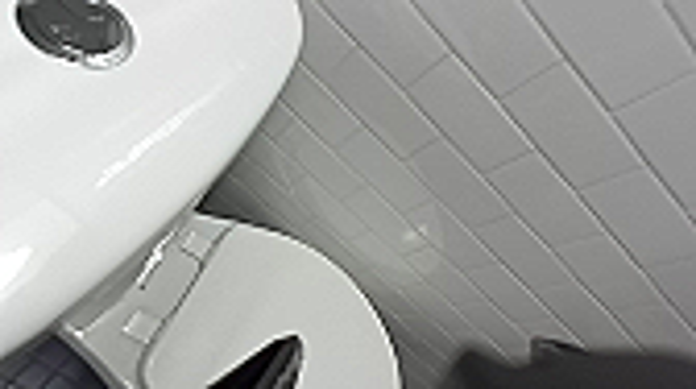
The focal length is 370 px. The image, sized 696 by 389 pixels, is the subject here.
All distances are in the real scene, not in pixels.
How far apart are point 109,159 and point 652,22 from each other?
0.429 m

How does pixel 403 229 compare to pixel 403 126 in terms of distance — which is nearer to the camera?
pixel 403 126

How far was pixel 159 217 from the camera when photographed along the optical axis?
9.06 inches

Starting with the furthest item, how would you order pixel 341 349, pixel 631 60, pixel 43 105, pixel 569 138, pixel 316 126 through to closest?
pixel 341 349, pixel 316 126, pixel 569 138, pixel 631 60, pixel 43 105

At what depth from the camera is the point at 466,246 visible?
59.4cm

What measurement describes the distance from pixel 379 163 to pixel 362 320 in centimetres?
33.9

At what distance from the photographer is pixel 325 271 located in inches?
28.15

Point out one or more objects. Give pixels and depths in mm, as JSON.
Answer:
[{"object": "dark round flush button", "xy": [80, 26], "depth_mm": 221}]

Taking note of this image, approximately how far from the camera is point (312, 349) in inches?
25.05

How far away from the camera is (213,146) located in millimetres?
250

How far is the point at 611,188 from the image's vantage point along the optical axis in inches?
16.90

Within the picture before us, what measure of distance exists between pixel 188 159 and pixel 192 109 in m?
0.035

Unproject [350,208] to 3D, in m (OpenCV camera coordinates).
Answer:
(0.012, 0.007, 0.646)

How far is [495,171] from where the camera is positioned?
47.5 centimetres

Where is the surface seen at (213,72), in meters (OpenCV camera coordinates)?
(-0.092, -0.094, 0.263)

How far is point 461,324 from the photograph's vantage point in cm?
76.1

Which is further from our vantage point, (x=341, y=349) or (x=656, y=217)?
(x=341, y=349)

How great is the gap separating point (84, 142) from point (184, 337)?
1.318 ft
